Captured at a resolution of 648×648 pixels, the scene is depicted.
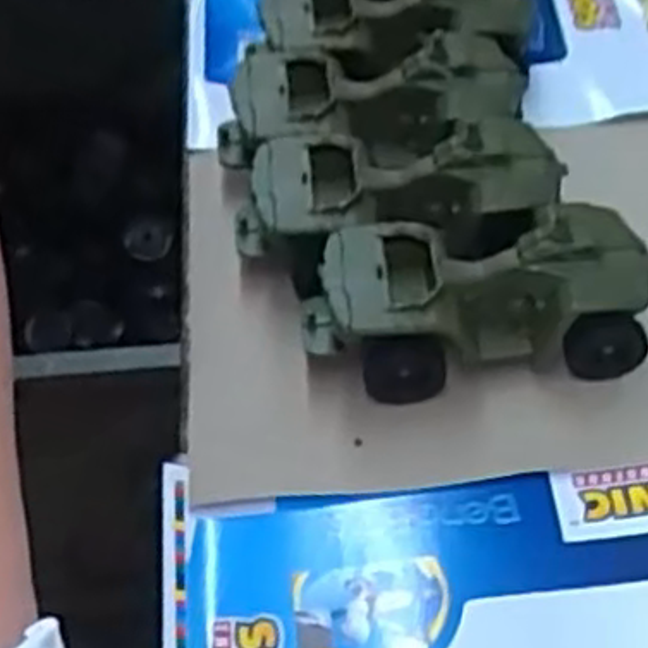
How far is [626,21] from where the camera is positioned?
84.8 centimetres

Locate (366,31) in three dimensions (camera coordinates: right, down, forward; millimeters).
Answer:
(28, -187, 749)

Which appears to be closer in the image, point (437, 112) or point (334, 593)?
point (334, 593)

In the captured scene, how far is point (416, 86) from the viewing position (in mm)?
699

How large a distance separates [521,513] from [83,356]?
0.31 metres

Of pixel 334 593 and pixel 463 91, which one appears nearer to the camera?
pixel 334 593

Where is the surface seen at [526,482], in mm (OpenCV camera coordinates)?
(106, 83, 584)

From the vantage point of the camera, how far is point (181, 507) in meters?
0.59

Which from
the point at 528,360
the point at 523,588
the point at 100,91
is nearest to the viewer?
the point at 523,588

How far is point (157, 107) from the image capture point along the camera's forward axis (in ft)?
3.49

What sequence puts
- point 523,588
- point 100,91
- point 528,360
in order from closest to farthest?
point 523,588, point 528,360, point 100,91

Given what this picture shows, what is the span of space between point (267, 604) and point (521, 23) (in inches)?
16.34

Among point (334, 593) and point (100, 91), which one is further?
point (100, 91)

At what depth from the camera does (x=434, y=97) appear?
0.70 m

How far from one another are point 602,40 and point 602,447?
13.24 inches

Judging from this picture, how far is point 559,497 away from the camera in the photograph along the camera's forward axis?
580mm

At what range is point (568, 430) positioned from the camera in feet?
2.10

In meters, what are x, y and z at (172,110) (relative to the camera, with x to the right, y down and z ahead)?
(-0.134, -0.189, 1.050)

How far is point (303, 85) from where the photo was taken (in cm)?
71.7

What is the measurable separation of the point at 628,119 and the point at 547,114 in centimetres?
5.4

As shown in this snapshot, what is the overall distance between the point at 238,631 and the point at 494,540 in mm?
138

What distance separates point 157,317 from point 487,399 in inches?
14.46

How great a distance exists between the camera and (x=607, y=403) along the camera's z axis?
0.63m
